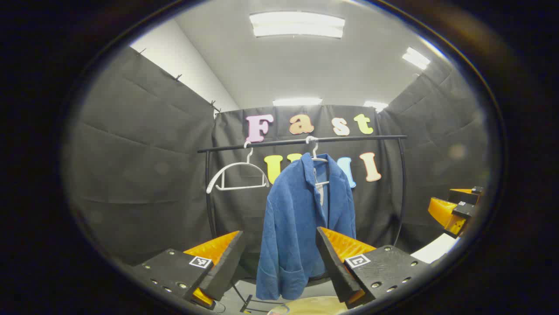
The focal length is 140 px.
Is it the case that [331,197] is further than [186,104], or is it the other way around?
[186,104]

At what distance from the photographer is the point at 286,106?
1400mm

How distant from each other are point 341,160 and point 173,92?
5.197 feet

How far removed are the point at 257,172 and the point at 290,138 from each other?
46.7 centimetres

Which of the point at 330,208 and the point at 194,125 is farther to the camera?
the point at 194,125

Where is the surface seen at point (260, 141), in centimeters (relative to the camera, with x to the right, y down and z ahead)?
(-17.2, -18.4, 129.5)

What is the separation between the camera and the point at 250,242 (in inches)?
36.53

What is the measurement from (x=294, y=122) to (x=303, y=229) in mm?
1160

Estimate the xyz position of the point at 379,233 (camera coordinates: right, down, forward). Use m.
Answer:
(0.906, 0.768, 0.831)

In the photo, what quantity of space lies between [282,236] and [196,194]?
88.9 centimetres

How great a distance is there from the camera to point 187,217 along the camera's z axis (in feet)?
2.510

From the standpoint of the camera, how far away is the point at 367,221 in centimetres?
90.8

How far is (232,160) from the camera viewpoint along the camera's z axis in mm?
1230

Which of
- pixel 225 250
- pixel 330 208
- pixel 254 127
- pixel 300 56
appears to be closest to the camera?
pixel 225 250

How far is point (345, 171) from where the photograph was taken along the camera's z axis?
1.079 metres

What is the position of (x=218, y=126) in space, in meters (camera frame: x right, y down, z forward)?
(-0.637, -0.385, 1.346)

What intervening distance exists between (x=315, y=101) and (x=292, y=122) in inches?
77.91

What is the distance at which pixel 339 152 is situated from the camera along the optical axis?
1.146 metres

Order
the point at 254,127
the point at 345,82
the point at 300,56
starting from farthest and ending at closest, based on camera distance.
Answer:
1. the point at 345,82
2. the point at 300,56
3. the point at 254,127

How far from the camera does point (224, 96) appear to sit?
2.210m

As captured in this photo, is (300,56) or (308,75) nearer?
(300,56)

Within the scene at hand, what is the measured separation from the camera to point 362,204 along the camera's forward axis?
3.173ft

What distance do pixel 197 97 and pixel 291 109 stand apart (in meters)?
1.003
